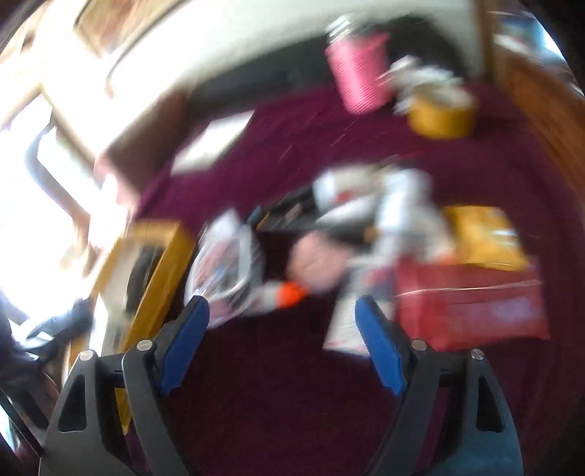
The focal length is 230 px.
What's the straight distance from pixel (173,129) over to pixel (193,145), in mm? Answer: Roughly 1148 mm
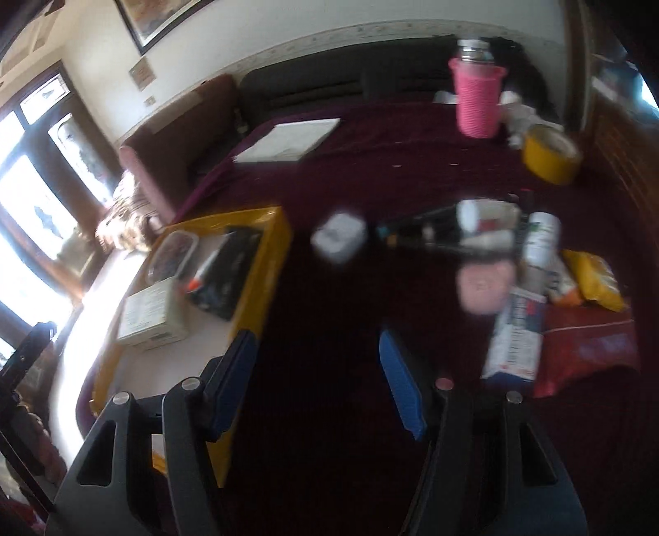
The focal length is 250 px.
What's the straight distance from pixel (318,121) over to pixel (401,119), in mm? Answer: Roughly 209 mm
